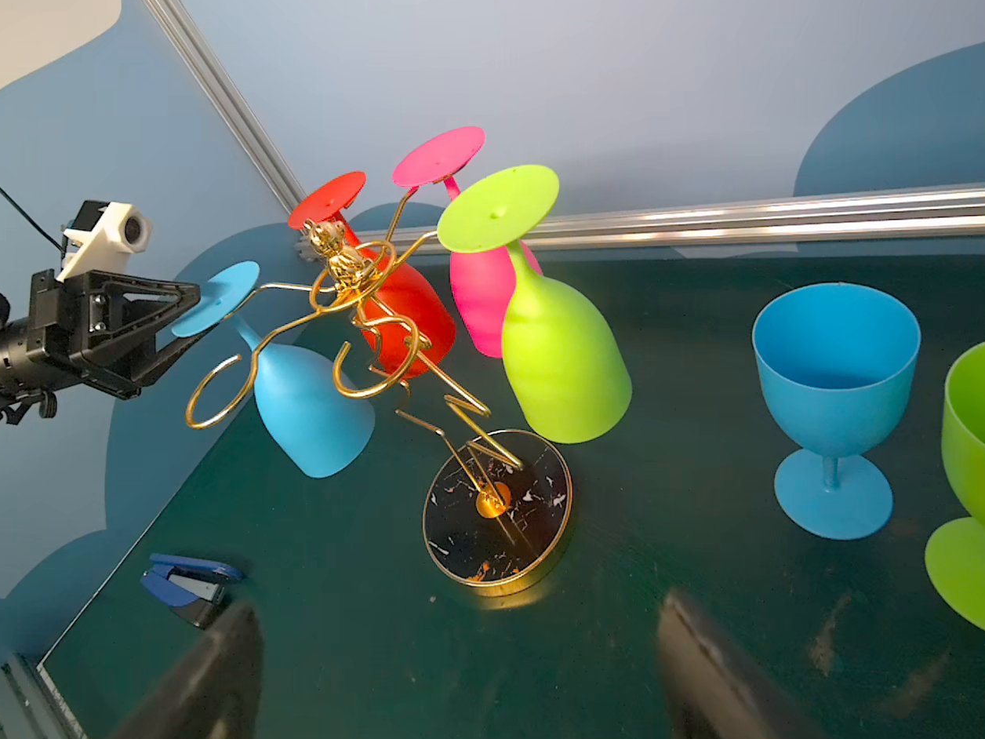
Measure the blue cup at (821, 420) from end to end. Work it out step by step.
Physical size ≈ 18.3 cm
Edges: (804, 528), (845, 283)
Size in pixels = sqrt((845 - 804)^2 + (528 - 283)^2) = 248 px
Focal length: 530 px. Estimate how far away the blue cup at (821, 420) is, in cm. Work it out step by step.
Distance from the camera = focal length * physical size / size in pixels = 530 * 18.3 / 248 = 39.1 cm
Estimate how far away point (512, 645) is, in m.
0.439
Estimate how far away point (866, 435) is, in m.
0.318
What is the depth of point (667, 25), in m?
0.501
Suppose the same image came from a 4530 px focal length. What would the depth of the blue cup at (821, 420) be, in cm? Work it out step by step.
Distance from the camera = focal length * physical size / size in pixels = 4530 * 18.3 / 248 = 334.3 cm
